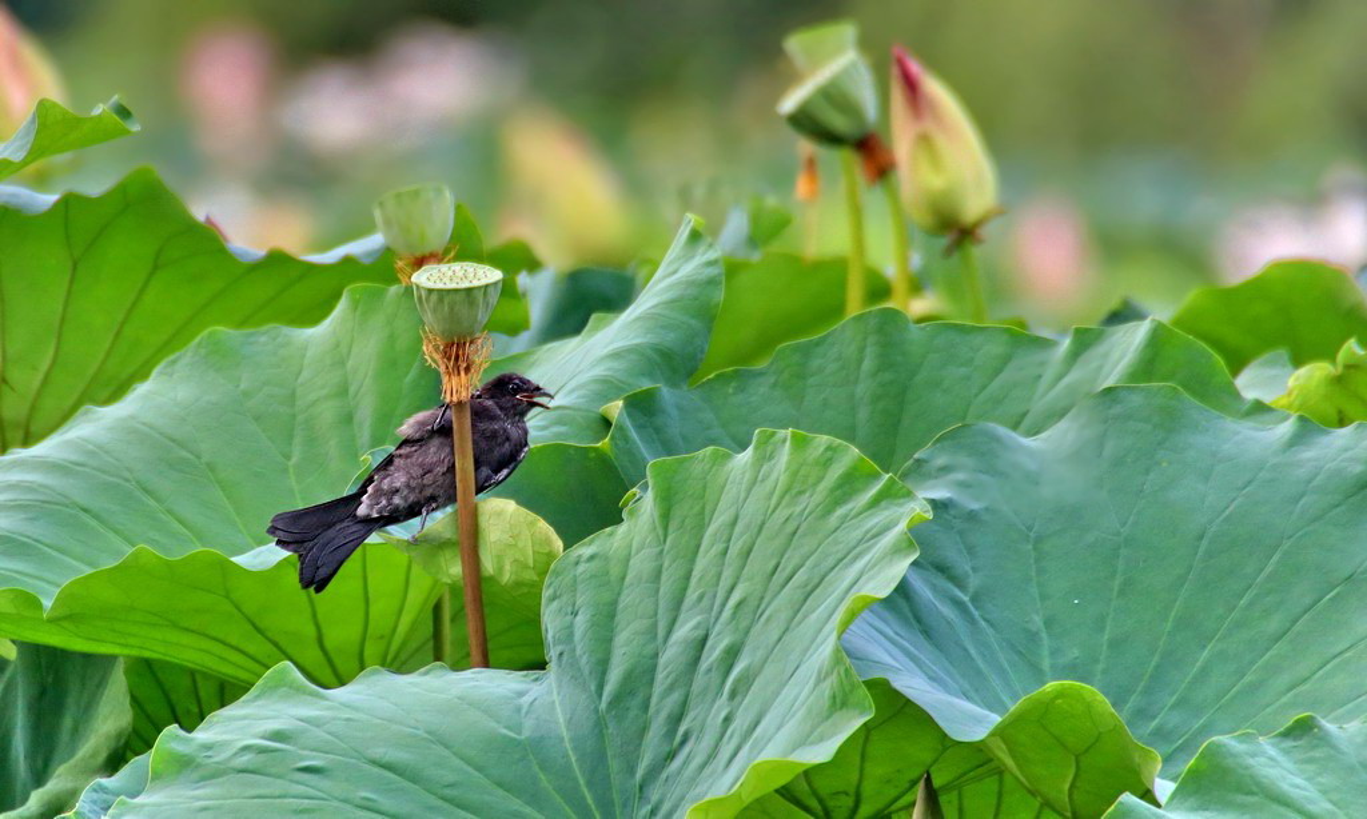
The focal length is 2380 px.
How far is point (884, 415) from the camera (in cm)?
157.2
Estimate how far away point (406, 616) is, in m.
1.49
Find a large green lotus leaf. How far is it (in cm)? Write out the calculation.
Location: (911, 386)
Edges: (616, 423), (1211, 358)
Size in pixels = √((1211 − 616)² + (423 − 358)²) = 599 px
Physical size ≈ 39.6 cm
Distance = focal length × physical size / size in pixels = 2380 × 39.6 / 599 = 157.3 cm
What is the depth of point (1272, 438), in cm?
145.2
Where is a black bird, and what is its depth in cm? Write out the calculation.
Location: (411, 476)
Edges: (297, 552), (543, 390)
Size in pixels = √((543 − 297)² + (552 − 390)²) = 295 px
Physical size ≈ 17.3 cm
Distance = focal length × physical size / size in pixels = 2380 × 17.3 / 295 = 139.6 cm
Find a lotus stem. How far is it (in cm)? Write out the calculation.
Location: (469, 536)
Edges: (458, 403), (477, 667)
Size in pixels = √((477 − 458)² + (667 − 403)²) = 265 px
Physical size ≈ 14.7 cm
Distance = focal length × physical size / size in pixels = 2380 × 14.7 / 265 = 132.0 cm
